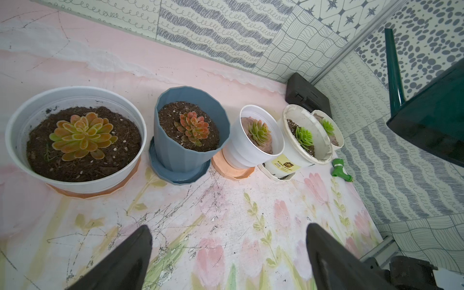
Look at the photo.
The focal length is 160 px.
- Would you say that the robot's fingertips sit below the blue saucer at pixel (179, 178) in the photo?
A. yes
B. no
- A
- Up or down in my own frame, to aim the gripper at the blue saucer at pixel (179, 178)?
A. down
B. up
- A
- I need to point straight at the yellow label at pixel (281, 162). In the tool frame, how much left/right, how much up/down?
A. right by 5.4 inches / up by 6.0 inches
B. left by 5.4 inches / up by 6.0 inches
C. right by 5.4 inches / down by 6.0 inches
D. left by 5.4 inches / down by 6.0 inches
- C
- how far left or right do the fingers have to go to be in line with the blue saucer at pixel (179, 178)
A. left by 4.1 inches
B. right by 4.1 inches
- A
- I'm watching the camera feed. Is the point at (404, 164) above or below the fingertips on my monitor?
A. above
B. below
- A
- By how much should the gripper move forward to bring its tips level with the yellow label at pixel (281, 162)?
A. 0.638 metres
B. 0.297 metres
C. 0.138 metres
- B
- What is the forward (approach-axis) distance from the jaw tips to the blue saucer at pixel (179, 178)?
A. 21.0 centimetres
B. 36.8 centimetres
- A
